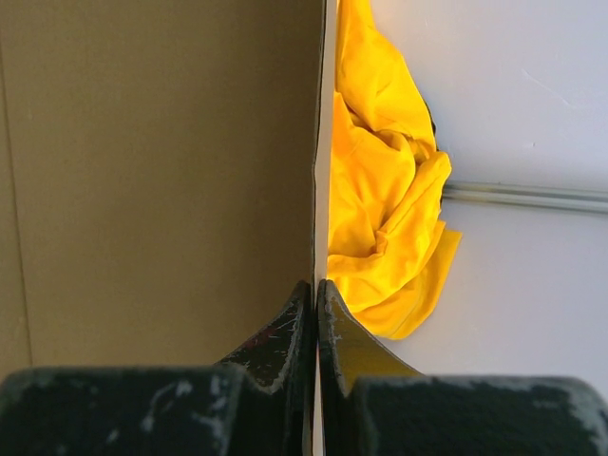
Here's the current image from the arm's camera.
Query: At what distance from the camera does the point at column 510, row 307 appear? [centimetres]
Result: 60.8 cm.
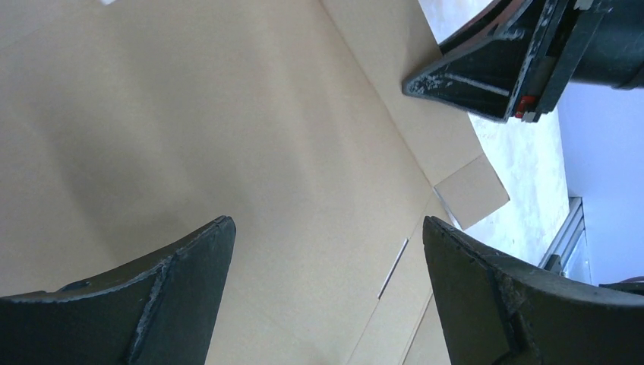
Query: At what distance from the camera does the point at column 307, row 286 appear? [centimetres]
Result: 22.0 cm.
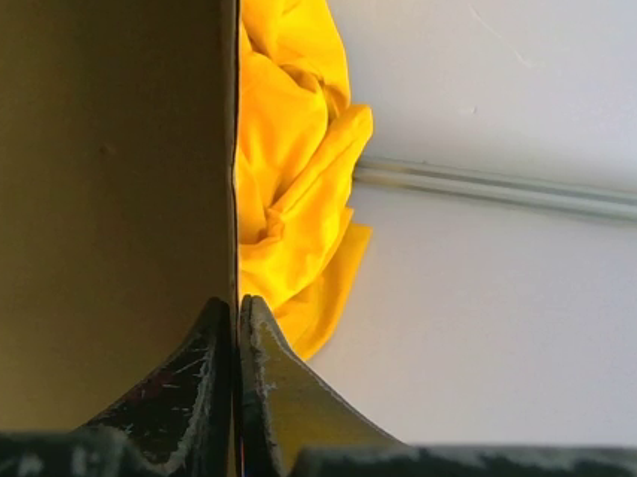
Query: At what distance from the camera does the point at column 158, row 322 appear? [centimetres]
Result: 18.6 cm.
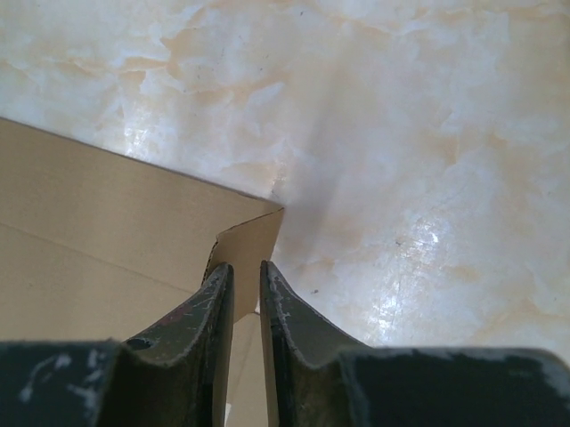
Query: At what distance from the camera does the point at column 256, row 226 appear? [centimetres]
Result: 17.2 cm.
